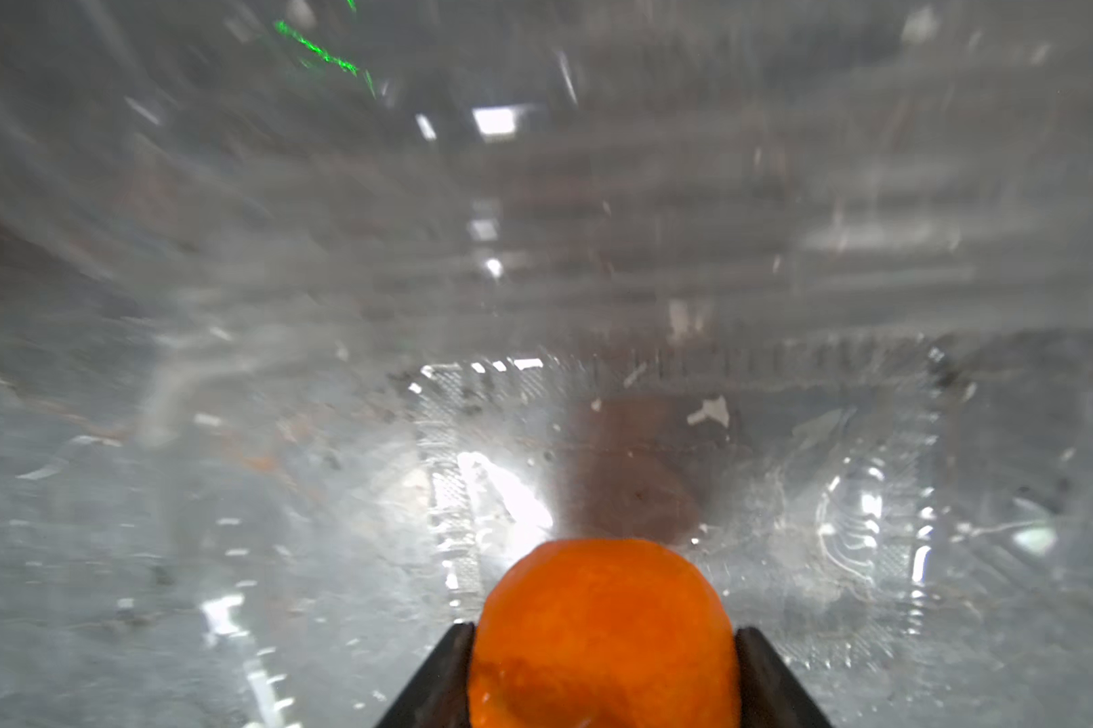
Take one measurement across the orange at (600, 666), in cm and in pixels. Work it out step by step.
Actual size ≈ 4.8 cm
Endpoints: (470, 666), (736, 666)
Size in pixels = 736 - 470 = 266 px
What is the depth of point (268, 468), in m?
0.134
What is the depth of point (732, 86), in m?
0.100
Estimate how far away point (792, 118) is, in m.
0.101
